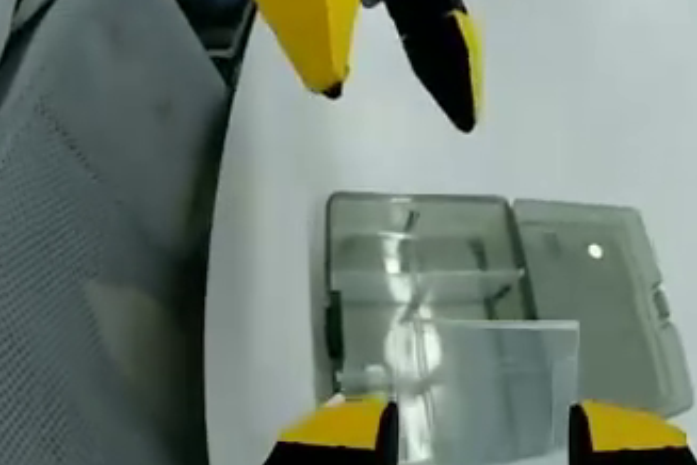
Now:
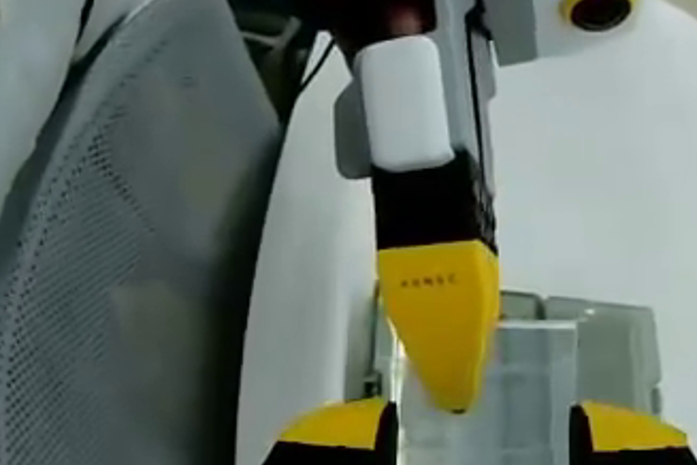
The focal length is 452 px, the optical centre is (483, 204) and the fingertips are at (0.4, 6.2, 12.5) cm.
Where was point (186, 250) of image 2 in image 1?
[141, 216]
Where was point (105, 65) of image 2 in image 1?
[48, 26]
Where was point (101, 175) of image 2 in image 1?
[52, 134]
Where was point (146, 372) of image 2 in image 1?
[104, 340]
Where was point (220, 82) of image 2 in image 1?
[163, 43]
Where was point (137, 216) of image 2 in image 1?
[91, 180]
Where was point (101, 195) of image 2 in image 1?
[53, 154]
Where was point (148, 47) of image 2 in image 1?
[91, 2]
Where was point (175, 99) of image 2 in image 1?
[122, 55]
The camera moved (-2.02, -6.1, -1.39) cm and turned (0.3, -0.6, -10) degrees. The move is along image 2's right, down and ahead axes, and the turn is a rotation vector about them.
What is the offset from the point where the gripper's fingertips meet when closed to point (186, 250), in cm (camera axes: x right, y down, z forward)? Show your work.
In image 1: (141, 216)
Lens distortion: too large to triangulate
Depth ≈ 23.8 cm
Right of the camera ≈ -18.6 cm
Down from the camera ≈ 2.9 cm
From the fingertips = (right, down, depth) − fingertips = (-18.6, 2.9, 23.8) − (0.4, 6.2, 12.5) = (-19.0, -3.3, 11.3) cm
Between the fingers? no
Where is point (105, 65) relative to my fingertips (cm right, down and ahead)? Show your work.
In image 1: (48, 26)
Lens distortion: too large to triangulate
Depth ≈ 15.8 cm
Right of the camera ≈ -18.8 cm
Down from the camera ≈ -6.9 cm
From the fingertips = (right, down, depth) − fingertips = (-18.8, -6.9, 15.8) − (0.4, 6.2, 12.5) = (-19.2, -13.1, 3.3) cm
Between the fingers? no
